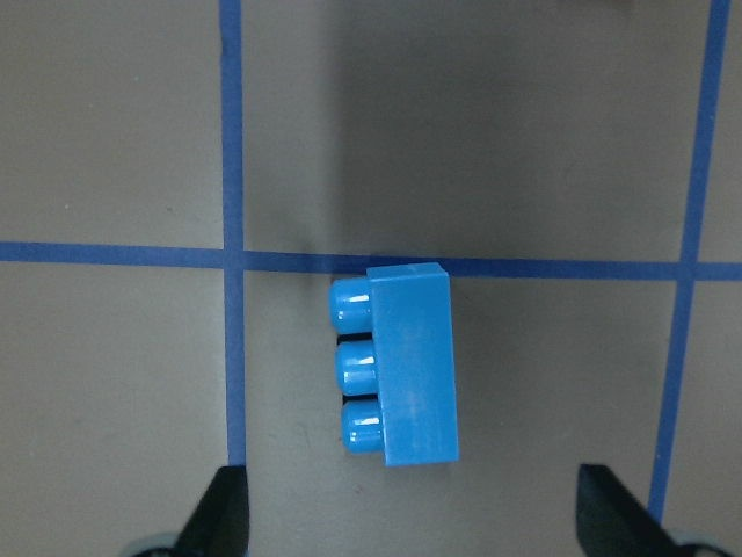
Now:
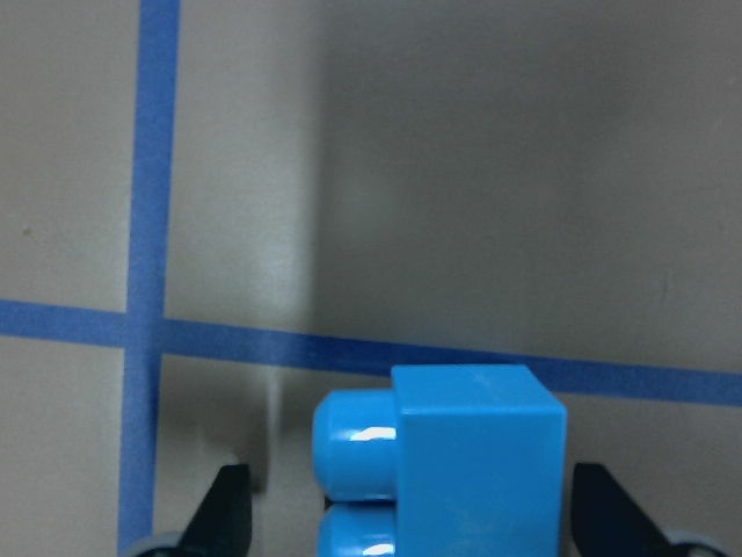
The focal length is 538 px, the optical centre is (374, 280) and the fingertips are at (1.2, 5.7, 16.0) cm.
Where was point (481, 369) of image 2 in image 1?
[413, 265]
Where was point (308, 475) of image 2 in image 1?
[329, 327]
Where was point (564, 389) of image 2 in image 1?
[460, 275]
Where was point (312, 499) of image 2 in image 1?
[331, 339]
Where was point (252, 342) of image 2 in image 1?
[293, 260]
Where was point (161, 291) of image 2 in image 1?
[241, 236]
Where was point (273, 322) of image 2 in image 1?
[304, 248]
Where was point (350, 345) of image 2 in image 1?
[347, 259]
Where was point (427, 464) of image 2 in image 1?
[384, 308]
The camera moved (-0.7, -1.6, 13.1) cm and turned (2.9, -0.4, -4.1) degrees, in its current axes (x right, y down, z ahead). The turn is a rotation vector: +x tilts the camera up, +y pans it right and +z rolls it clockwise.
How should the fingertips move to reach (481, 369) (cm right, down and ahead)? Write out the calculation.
In image 1: (413, 265)
Lens distortion: small
With the camera's turn undone = (413, 265) rotated by (-2.9, 0.4, 4.1) degrees = (417, 295)
Shift in y = 295 - 369 = -74 px
Pixels from centre = 295 - 280 = 15 px
Depth = (focal length × move down - pixels from centre × move ahead) / shift = (538 × (-1.6) - 15 × 13.1) / (-74) = (-860.8 - 196.5) / (-74) = -1057.3 / (-74) = 14.3 cm
Right of the camera = (x - centre x) × depth / focal length = (481 - 374) × 14.3 / 538 = 2.8 cm
Down from the camera = (y - centre y) × depth / focal length = (369 - 280) × 14.3 / 538 = 2.4 cm
From the fingertips = (right, down, depth) - fingertips = (2.8, 2.4, 14.3) - (1.2, 5.7, 16.0) = (1.6, -3.3, -1.7) cm
Would the fingertips close on that exact spot? no
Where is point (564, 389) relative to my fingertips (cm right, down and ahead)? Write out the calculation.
In image 1: (460, 275)
Lens distortion: small
With the camera's turn undone = (460, 275) rotated by (-2.9, 0.4, 4.1) degrees = (463, 309)
Shift in x = 463 - 564 = -101 px
Pixels from centre = 463 - 374 = 89 px
Depth = (focal length × move right - pixels from centre × move ahead) / shift = (538 × (-0.7) - 89 × 13.1) / (-101) = (-376.6 - 1165.9) / (-101) = -1542.5 / (-101) = 15.3 cm
Right of the camera = (x - centre x) × depth / focal length = (564 - 374) × 15.3 / 538 = 5.4 cm
Down from the camera = (y - centre y) × depth / focal length = (389 - 280) × 15.3 / 538 = 3.1 cm
From the fingertips = (right, down, depth) - fingertips = (5.4, 3.1, 15.3) - (1.2, 5.7, 16.0) = (4.2, -2.6, -0.7) cm
Would the fingertips close on that exact spot? no
